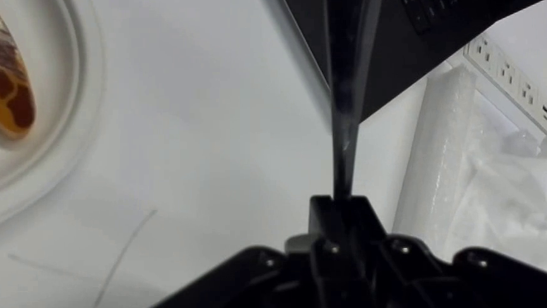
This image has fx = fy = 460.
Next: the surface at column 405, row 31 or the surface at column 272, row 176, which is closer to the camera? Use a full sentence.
Between the surface at column 405, row 31 and the surface at column 272, row 176, the one more in the foreground is the surface at column 272, row 176.

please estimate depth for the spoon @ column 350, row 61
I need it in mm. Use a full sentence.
Relative to the camera, the spoon @ column 350, row 61 sits at a depth of 150 mm.

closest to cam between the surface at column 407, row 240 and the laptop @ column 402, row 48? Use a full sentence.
Between the surface at column 407, row 240 and the laptop @ column 402, row 48, the one more in the foreground is the surface at column 407, row 240.

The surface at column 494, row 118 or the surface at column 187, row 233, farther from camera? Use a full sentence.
Out of the surface at column 494, row 118 and the surface at column 187, row 233, the one further from the camera is the surface at column 494, row 118.

